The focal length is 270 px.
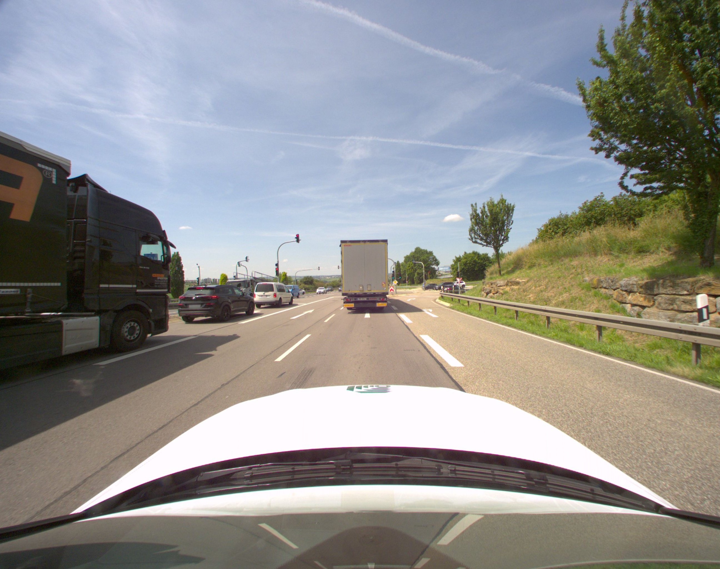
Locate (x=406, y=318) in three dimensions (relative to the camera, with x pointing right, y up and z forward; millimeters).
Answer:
(1914, -1602, 12373)

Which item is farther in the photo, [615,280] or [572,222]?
[572,222]

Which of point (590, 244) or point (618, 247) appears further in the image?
point (590, 244)

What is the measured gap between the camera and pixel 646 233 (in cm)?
1053

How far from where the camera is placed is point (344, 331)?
29.6 ft

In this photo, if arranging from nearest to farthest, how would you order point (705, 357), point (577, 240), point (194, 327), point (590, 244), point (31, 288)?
point (31, 288)
point (705, 357)
point (194, 327)
point (590, 244)
point (577, 240)

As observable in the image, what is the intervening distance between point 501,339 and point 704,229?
24.6 feet

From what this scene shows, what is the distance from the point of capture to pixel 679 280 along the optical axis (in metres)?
6.76

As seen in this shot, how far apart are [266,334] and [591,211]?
1656 cm

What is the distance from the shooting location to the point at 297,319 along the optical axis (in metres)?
12.9

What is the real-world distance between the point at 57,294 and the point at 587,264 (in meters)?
17.5

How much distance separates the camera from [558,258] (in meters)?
15.1

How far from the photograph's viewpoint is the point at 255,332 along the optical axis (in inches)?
361

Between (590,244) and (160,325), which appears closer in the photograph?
(160,325)

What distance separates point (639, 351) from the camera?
18.3ft

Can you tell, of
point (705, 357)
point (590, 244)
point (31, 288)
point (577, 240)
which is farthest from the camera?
point (577, 240)

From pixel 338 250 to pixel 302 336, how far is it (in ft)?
22.3

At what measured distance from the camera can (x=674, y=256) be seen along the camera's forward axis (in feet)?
29.5

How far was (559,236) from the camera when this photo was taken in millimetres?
18224

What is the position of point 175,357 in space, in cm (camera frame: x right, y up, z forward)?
(-423, -164, 603)

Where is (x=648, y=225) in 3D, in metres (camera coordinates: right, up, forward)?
(11.25, 2.25, 10.69)

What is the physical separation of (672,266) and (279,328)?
1221 cm

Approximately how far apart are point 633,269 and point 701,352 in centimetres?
436
